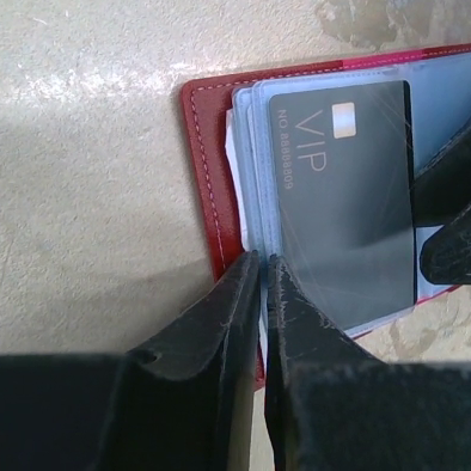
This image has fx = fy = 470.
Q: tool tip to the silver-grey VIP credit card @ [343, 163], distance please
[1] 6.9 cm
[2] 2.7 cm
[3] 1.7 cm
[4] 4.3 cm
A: 4
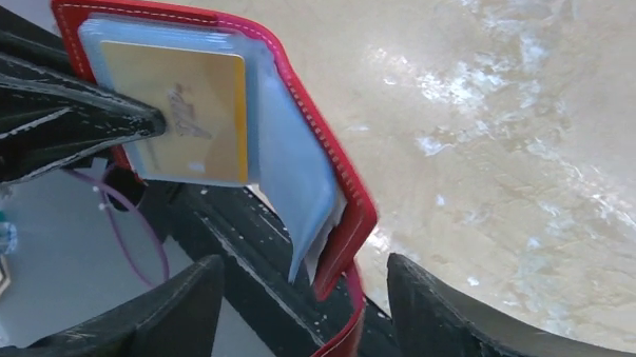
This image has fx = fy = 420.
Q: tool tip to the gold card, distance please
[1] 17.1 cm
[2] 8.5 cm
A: 2
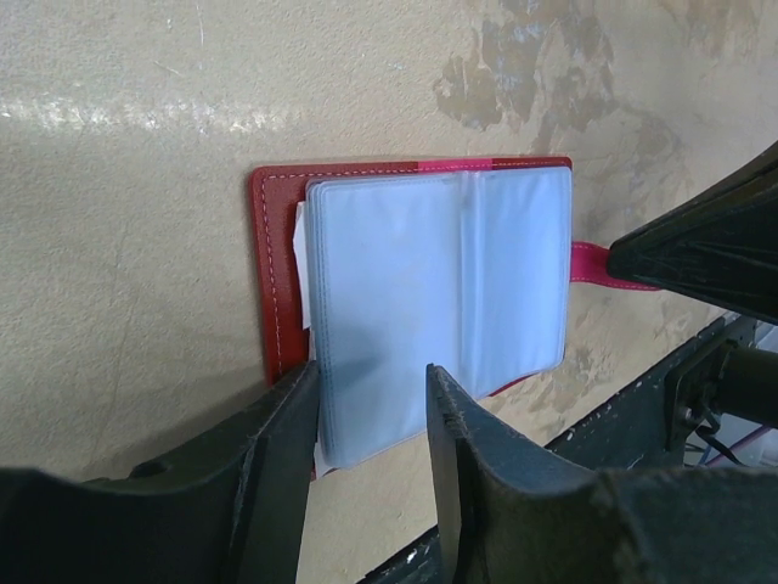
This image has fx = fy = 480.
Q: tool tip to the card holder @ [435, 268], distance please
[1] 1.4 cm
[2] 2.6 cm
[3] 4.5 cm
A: 3
